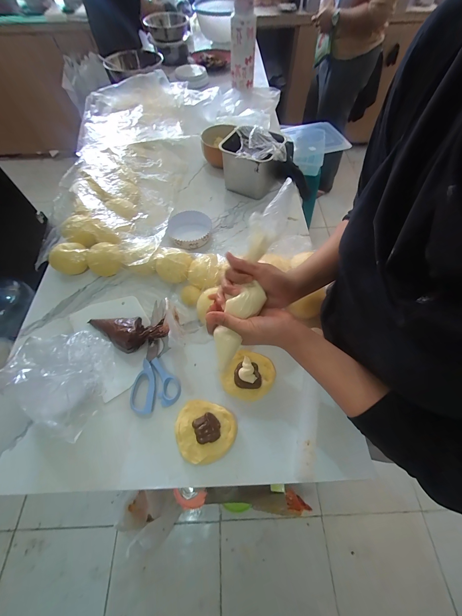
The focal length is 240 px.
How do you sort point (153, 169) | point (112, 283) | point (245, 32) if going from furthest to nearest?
point (245, 32)
point (153, 169)
point (112, 283)

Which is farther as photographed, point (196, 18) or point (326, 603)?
point (196, 18)

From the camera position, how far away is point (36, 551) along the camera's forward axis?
0.85 m

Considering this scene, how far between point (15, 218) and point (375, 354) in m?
1.79

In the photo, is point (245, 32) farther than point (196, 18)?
No

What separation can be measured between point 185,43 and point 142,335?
1290 mm

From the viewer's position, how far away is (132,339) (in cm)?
39.0

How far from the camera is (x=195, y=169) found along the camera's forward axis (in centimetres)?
67.0

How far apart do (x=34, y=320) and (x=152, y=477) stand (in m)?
0.36

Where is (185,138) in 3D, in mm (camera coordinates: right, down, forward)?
(-130, -480, 674)

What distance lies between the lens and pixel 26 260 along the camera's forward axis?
1.47m

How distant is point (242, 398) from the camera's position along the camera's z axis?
0.39m

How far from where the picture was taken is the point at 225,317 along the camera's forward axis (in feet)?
0.97

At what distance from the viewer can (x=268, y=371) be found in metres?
0.40

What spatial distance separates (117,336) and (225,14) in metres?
1.49

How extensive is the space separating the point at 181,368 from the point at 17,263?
1.66 meters

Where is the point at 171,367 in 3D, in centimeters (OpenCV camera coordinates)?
(-10.4, 10.3, 41.2)

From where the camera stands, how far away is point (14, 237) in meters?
1.36

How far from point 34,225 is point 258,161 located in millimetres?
1424

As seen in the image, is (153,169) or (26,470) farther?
(153,169)

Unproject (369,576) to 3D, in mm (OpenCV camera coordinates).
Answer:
(524, 1010, 894)

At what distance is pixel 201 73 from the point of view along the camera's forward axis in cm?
91.6

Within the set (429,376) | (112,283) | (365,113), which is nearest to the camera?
(429,376)
